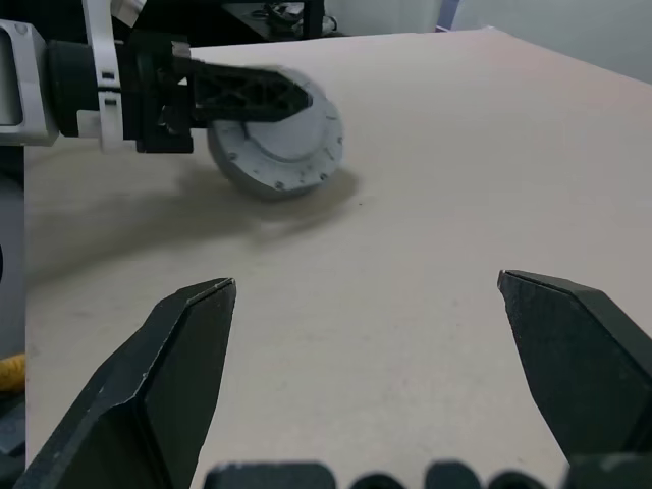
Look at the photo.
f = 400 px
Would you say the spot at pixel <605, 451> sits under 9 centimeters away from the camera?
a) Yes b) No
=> a
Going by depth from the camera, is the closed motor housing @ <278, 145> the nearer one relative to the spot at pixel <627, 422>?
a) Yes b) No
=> b
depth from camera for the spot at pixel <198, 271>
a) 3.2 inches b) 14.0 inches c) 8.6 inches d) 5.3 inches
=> c
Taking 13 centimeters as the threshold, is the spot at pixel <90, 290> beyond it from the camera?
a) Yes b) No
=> a
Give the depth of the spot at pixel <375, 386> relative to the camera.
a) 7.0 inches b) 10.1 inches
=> a
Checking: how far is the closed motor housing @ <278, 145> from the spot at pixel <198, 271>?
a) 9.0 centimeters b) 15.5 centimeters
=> a
